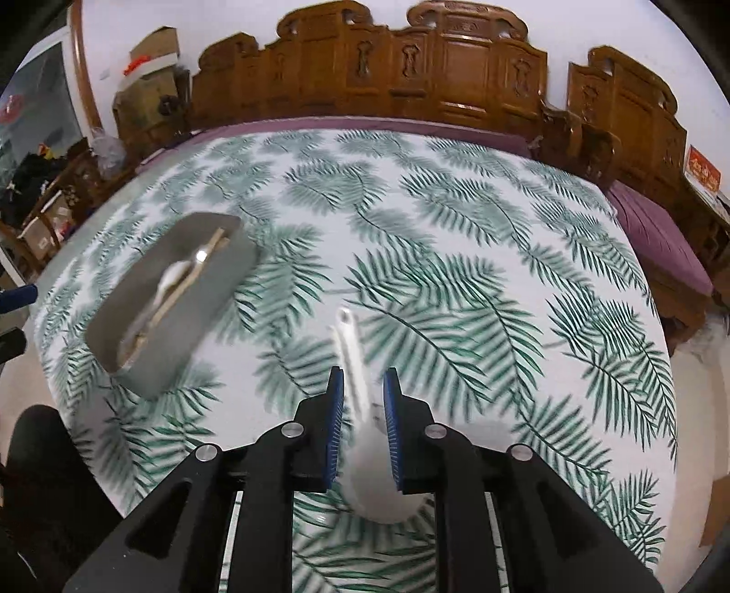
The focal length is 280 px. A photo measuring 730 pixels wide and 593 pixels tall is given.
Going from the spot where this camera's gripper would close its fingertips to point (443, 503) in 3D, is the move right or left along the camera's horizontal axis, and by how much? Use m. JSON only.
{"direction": "right", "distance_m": 0.018}

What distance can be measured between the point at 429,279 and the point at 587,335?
180 millimetres

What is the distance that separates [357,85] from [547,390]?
139.0 centimetres

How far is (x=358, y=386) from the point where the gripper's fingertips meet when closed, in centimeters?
8.1

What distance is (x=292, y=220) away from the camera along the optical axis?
0.352 metres

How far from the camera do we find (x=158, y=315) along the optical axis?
0.823 feet

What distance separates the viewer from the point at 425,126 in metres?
0.953

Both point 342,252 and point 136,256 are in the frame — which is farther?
point 136,256

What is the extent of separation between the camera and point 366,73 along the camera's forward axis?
0.961 meters

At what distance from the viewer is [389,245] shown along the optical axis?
30.8 cm

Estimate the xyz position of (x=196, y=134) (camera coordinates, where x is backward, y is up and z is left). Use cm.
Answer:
(-135.5, 114.7, 110.5)

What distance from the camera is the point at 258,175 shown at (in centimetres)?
46.6

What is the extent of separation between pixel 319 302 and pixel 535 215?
335mm

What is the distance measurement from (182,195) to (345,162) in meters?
0.343

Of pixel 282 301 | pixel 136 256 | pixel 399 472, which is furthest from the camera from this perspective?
pixel 136 256

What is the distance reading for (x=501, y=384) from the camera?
200mm

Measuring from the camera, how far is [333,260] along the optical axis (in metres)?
0.297

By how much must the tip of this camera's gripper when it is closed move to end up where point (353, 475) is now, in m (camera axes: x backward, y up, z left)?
(-0.036, -0.076, 0.008)

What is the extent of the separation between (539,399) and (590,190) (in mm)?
527

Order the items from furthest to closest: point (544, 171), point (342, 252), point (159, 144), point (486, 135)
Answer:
point (159, 144), point (486, 135), point (544, 171), point (342, 252)

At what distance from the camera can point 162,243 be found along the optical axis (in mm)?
276

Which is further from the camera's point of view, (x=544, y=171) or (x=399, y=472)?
(x=544, y=171)

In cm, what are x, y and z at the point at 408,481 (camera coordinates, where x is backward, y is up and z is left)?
(-6.6, -4.7, -1.2)

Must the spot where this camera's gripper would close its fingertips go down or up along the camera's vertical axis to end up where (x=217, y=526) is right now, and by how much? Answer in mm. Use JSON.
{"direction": "down", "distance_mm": 17}

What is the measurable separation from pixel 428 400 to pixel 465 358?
0.049 meters

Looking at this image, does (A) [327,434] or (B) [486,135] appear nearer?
(A) [327,434]

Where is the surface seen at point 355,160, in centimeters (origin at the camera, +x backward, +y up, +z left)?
(-46.8, 27.1, 1.4)
